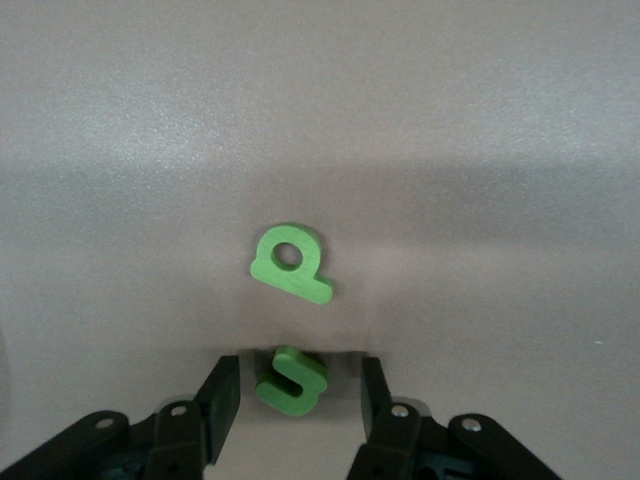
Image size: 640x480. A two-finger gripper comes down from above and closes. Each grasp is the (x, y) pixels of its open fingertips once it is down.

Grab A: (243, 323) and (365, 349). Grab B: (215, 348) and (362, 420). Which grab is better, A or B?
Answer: B

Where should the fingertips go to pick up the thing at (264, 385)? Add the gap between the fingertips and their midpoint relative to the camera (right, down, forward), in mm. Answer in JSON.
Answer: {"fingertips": [[243, 351], [341, 406]], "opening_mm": 46, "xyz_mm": [-12, 55, 159]}

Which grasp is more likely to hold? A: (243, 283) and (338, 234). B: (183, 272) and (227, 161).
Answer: A

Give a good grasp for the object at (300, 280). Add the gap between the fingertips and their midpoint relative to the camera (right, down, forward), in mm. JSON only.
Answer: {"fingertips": [[277, 311], [323, 203]], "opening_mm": 47, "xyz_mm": [-9, 6, 149]}

